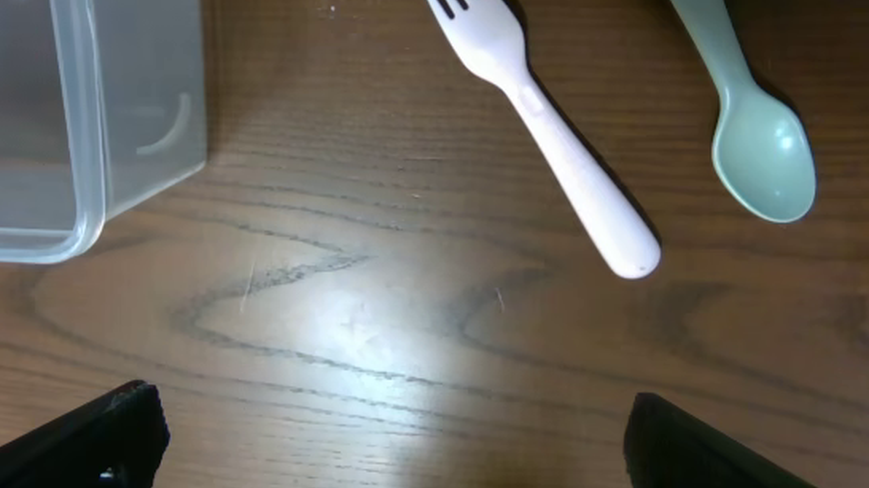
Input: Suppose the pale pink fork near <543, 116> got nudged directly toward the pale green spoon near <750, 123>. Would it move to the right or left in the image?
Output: right
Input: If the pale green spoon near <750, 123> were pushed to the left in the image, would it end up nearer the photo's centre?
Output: yes
